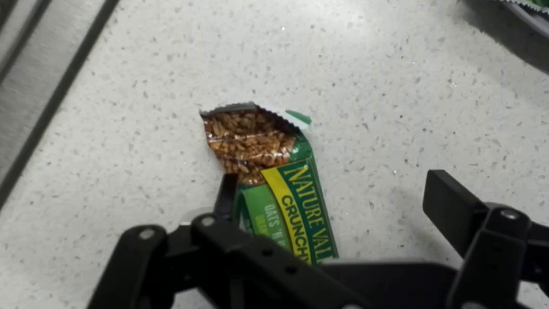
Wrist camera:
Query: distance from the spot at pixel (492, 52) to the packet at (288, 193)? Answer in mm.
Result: 134 mm
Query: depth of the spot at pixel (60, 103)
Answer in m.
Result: 0.181 m
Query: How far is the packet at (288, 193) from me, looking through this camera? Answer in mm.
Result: 165 mm
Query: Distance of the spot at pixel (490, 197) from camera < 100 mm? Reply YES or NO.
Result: NO
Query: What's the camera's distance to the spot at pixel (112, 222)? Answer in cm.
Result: 18.7 cm
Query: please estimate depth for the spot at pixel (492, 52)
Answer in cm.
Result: 18.6 cm
